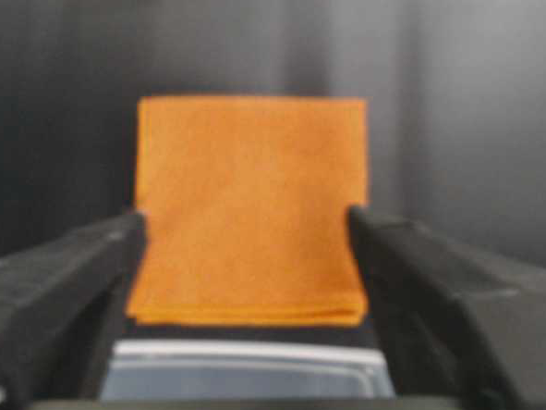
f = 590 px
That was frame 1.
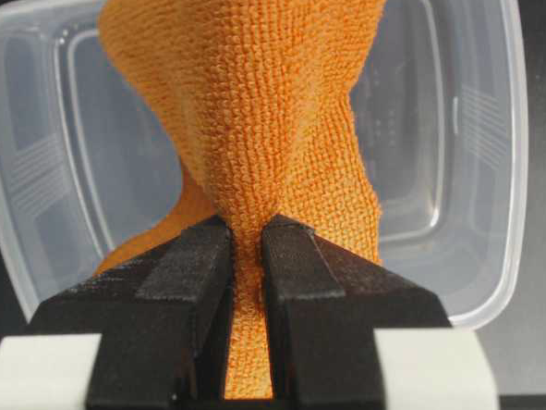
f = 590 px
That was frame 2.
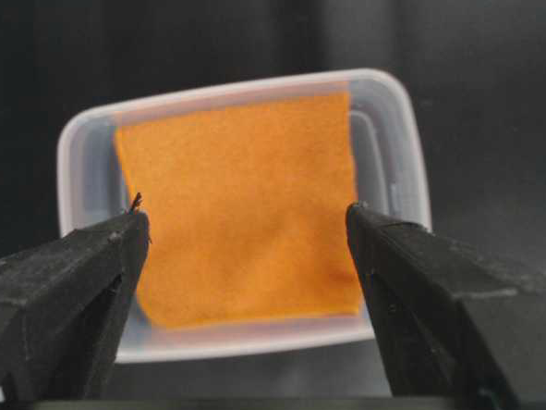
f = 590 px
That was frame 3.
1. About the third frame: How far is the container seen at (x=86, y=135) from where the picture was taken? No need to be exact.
The container seen at (x=86, y=135) has a depth from the camera of 361 mm.
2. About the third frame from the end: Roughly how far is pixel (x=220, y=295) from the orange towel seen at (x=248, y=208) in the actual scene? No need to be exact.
The Euclidean distance from pixel (x=220, y=295) to the orange towel seen at (x=248, y=208) measures 59 mm.
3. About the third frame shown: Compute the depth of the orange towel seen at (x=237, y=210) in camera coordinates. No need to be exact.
Relative to the camera, the orange towel seen at (x=237, y=210) sits at a depth of 358 mm.
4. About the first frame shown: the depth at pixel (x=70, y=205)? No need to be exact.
In camera coordinates, pixel (x=70, y=205) has a depth of 393 mm.
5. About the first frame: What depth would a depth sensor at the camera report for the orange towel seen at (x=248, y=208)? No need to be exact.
The estimated depth of the orange towel seen at (x=248, y=208) from the camera is 384 mm.
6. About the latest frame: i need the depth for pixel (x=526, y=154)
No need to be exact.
The distance between the camera and pixel (x=526, y=154) comes out to 378 mm.
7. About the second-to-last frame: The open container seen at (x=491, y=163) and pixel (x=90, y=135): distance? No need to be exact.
The open container seen at (x=491, y=163) and pixel (x=90, y=135) sit about 182 mm from each other.
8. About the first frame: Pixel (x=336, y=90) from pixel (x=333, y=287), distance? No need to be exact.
Going straight from pixel (x=336, y=90) to pixel (x=333, y=287) covers 140 mm.
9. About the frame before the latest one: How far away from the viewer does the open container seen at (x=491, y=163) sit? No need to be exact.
The z-distance from the camera to the open container seen at (x=491, y=163) is 255 mm.
